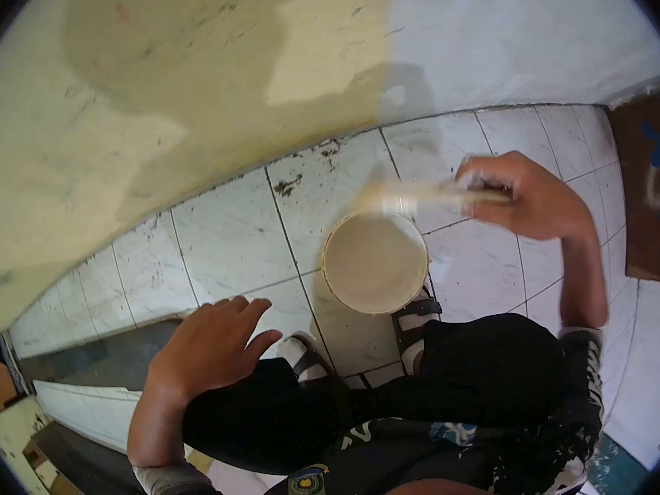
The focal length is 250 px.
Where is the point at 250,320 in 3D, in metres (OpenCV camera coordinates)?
(-0.087, 0.080, 0.259)

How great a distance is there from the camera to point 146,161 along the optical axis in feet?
1.096

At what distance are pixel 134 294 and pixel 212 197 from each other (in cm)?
44.1

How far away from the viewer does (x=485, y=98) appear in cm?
50.4

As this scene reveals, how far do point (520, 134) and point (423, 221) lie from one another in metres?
0.484

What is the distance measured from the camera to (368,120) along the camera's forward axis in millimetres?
538

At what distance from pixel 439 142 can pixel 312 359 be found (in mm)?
646

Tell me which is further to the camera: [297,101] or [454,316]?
[454,316]

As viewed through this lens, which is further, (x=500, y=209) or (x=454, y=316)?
(x=454, y=316)

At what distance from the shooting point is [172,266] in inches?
24.54

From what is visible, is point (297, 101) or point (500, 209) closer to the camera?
point (500, 209)

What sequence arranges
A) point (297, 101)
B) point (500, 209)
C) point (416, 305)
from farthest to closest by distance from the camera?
point (416, 305) → point (297, 101) → point (500, 209)

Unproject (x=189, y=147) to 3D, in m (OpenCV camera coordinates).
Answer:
(-0.246, -0.174, 0.372)

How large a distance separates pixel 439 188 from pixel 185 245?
636 millimetres

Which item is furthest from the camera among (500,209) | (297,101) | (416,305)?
(416,305)

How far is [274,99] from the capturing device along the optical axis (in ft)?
1.089

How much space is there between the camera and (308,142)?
565mm

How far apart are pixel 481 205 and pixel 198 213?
0.639 m

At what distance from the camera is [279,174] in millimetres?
598

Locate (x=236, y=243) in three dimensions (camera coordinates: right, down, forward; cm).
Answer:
(-23.2, -1.0, 60.4)

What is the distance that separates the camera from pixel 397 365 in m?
0.589

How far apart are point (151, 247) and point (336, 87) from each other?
667mm

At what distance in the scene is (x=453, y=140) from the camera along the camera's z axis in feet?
1.911
